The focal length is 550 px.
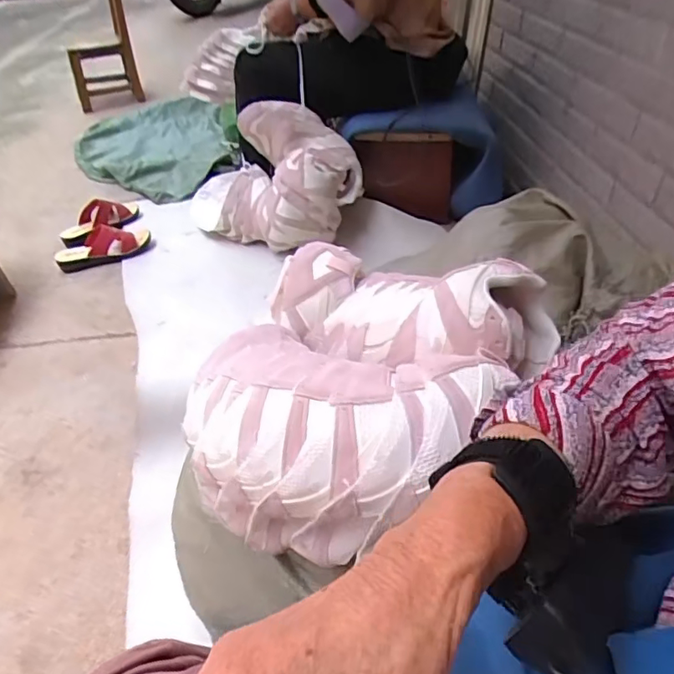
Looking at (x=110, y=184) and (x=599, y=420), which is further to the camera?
(x=110, y=184)

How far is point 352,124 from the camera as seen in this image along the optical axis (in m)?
1.47

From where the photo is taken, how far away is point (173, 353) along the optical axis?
1.13 m

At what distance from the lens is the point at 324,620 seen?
0.602 feet

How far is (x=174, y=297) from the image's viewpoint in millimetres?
1328

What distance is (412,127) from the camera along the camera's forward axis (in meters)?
1.45

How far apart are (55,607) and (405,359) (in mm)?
599

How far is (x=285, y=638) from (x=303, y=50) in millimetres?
1644

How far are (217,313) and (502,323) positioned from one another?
2.974 feet

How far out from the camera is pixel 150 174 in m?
1.94

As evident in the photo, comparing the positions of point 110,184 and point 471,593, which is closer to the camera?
point 471,593

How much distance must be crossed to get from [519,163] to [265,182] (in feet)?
2.29

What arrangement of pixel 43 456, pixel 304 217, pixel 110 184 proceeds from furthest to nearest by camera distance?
pixel 110 184 → pixel 304 217 → pixel 43 456

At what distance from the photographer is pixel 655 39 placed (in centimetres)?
96.1

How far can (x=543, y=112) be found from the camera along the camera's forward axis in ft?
4.95

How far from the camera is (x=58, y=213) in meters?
1.65

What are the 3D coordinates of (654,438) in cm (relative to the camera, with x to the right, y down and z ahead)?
(15.4, 4.9, 26.7)

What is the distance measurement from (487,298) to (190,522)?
411 millimetres

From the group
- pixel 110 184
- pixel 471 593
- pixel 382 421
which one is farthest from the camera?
pixel 110 184

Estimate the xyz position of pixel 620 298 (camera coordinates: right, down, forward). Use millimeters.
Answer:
(320, -44, 619)

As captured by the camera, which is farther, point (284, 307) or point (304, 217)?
point (304, 217)

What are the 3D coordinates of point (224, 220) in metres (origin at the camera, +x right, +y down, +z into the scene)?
(-0.307, -0.318, 1.499)

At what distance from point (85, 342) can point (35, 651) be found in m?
0.66
